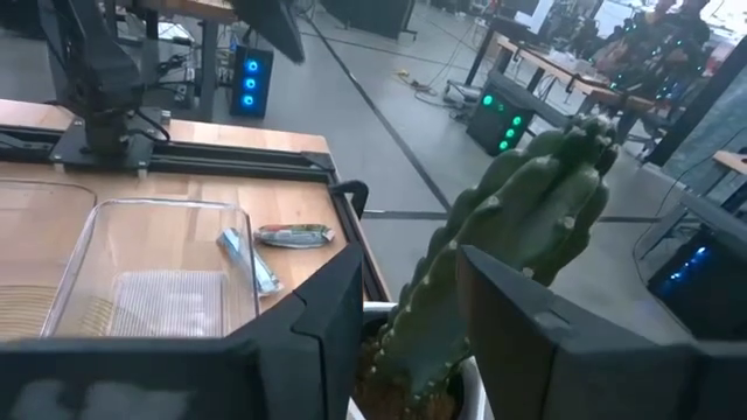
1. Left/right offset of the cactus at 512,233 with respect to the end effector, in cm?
5.2 cm to the right
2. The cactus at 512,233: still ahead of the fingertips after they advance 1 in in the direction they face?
Yep
